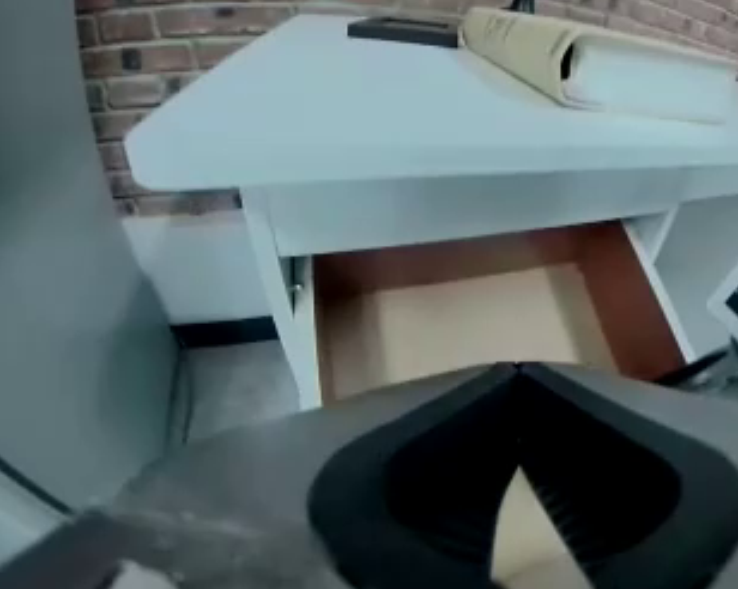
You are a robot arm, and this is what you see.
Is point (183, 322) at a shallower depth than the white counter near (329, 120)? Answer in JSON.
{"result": false}

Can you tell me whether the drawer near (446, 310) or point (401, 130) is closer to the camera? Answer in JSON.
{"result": "point (401, 130)"}

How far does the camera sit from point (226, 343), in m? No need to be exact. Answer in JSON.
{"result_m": 1.04}

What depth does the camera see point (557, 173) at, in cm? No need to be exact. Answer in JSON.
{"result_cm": 20}

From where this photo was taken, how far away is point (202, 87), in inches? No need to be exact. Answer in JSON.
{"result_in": 6}

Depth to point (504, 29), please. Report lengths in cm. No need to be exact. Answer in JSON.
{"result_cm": 19}

